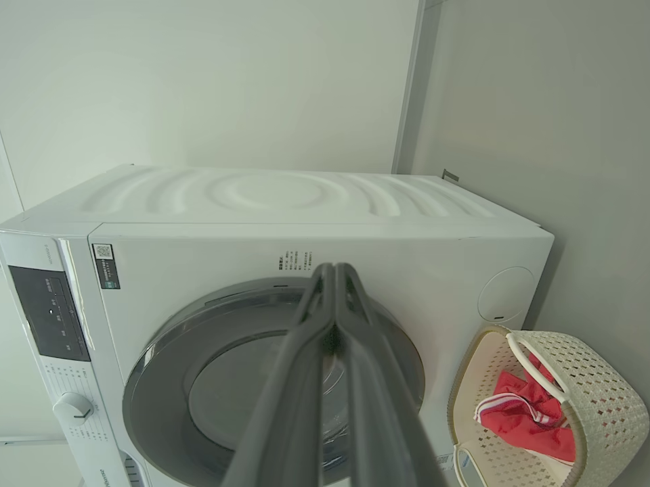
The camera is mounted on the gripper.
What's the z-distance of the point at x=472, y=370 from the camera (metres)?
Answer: roughly 0.538 metres
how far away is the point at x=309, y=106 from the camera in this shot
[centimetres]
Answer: roughly 86.5 centimetres
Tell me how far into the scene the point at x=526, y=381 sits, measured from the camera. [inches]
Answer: roughly 18.8 inches
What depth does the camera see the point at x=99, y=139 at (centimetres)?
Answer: roughly 80.3 centimetres
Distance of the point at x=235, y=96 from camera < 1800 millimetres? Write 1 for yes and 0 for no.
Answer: 1
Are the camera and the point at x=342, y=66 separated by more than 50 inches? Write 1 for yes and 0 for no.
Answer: 0
